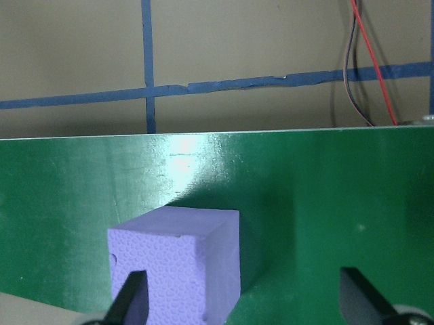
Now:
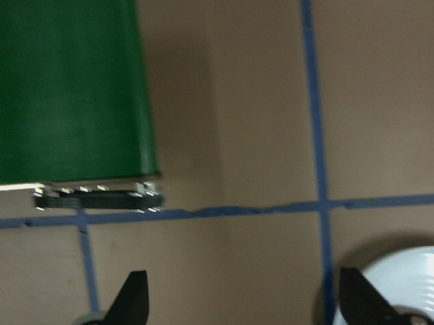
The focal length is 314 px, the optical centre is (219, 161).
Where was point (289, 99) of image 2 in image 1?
out of view
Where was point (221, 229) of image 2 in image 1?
out of view
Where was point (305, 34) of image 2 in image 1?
out of view
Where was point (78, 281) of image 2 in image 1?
out of view
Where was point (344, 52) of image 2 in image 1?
out of view
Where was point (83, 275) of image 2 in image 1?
out of view
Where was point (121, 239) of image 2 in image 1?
out of view
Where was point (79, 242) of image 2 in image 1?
out of view
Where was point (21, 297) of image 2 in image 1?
out of view
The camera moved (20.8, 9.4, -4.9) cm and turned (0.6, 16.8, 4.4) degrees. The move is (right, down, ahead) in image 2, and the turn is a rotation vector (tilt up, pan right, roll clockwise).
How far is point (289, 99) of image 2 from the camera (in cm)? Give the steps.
Same point in image 1: out of view, so can't triangulate
Depth by eye ≈ 30.9 cm
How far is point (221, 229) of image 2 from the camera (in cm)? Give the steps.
Same point in image 1: out of view, so can't triangulate
Depth by eye ≈ 33.3 cm
